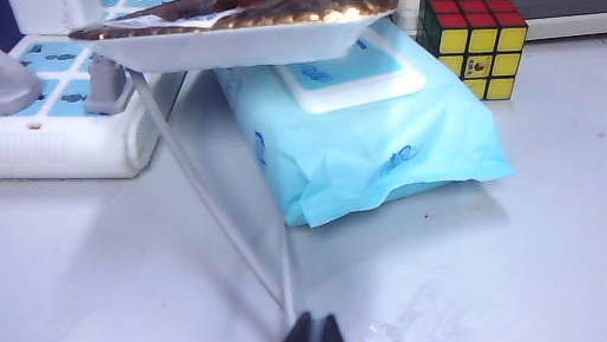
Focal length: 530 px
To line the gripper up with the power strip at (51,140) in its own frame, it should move 15 centimetres left and 7 centimetres down.
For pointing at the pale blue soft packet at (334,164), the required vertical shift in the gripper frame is down.
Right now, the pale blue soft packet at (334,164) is 14 centimetres from the gripper tips.
